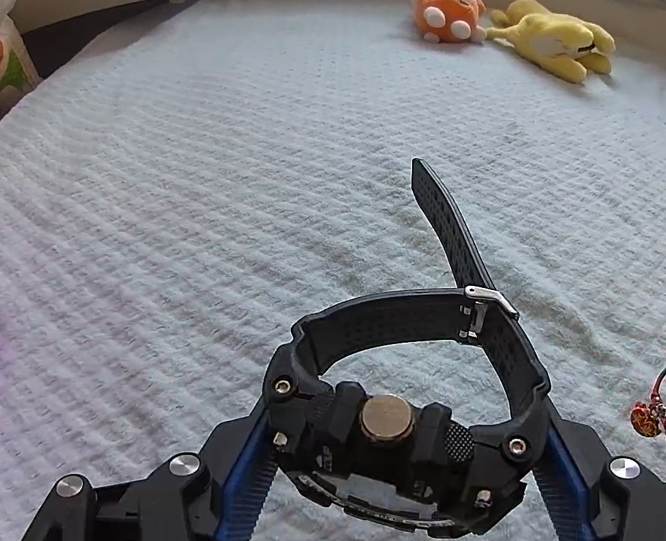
### Give a pixel on a pale blue bedspread, and its distance along the optical axis in mm.
(267,160), 374 millimetres

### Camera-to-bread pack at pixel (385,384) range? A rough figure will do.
I don't see the bread pack anywhere in the frame.

### Given the spot at (606,308) and the black wristwatch at pixel (398,442), return the one closer to the camera.
The black wristwatch at pixel (398,442) sits closer.

